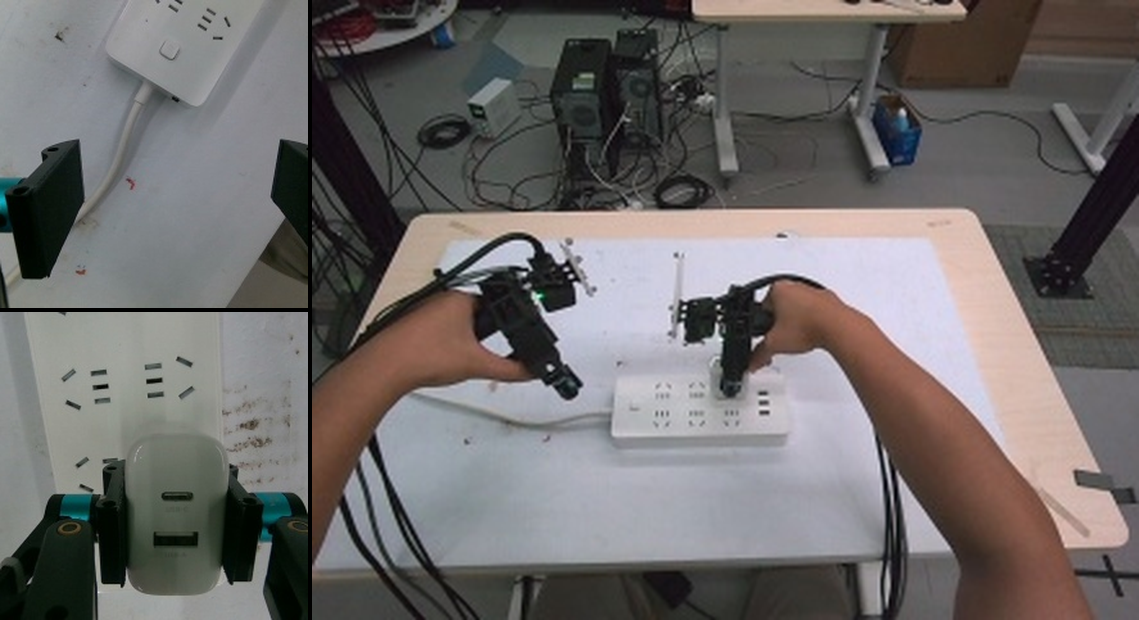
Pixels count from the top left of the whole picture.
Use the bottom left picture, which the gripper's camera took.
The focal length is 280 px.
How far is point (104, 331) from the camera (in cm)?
12.4
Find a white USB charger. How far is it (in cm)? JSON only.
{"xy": [175, 512], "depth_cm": 8.6}
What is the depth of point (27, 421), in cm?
16.5
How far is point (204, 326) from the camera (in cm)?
12.2
